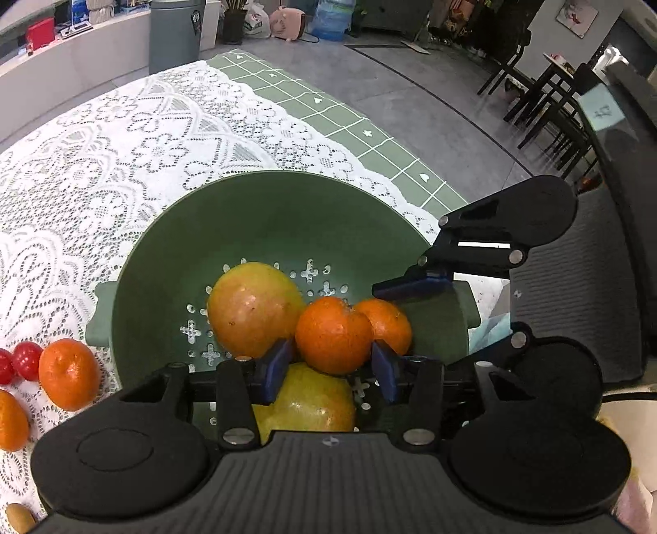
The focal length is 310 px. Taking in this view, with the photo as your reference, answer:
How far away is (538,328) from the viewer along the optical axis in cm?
10.1

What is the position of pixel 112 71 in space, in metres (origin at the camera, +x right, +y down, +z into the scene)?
(-0.997, -0.929, 0.900)

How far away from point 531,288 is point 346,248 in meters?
0.147

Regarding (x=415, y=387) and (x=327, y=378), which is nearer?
(x=415, y=387)

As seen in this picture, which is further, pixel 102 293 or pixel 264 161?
pixel 264 161

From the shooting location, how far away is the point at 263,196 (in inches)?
7.71

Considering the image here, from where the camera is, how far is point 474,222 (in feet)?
0.501

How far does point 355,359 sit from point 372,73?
193.8cm

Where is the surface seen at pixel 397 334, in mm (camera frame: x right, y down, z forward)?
(42, 38, 185)

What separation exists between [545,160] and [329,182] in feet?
8.611

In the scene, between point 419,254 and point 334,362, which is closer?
point 334,362

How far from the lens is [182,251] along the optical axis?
170 millimetres

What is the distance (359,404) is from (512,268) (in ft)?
0.472

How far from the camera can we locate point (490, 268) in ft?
0.448

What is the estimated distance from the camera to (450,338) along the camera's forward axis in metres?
0.179

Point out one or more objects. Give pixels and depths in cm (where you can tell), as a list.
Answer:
- white lace tablecloth [123, 136]
- yellow-red mango-like fruit [255, 308]: 16.1 cm
- green gridded cloth [329, 111]: 40.3 cm
- perforated green plastic colander bowl [271, 214]: 20.8 cm
- round orange tangerine [334, 335]: 14.8 cm

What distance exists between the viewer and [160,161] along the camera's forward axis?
0.272 metres

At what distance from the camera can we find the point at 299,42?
62.68 inches
